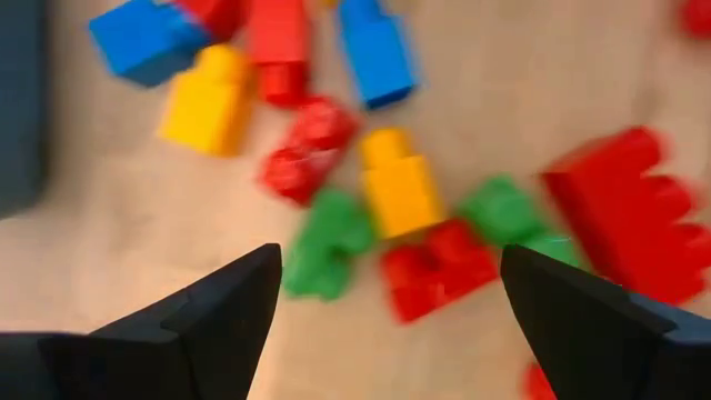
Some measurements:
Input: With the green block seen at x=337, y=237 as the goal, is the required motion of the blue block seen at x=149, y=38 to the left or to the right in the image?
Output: right
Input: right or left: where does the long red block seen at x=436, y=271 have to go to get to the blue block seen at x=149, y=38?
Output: left
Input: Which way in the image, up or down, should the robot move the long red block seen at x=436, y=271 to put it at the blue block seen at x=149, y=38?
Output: up
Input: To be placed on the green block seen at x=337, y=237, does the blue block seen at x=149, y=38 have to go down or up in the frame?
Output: down
